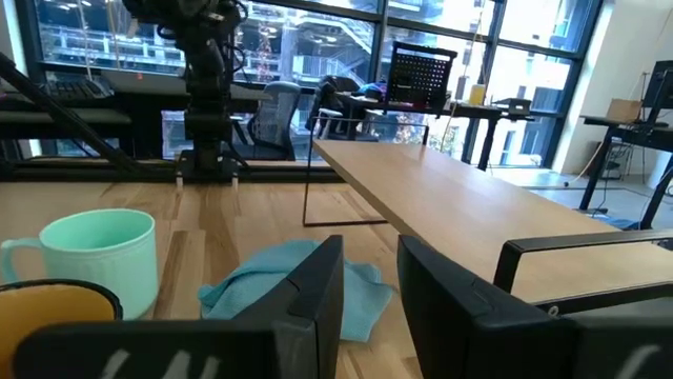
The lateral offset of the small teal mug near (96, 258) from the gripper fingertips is two hundred fourteen millimetres left.
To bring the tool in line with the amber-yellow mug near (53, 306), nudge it left.
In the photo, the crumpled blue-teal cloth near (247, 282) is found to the left of the gripper.
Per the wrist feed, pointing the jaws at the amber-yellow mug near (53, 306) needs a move down.
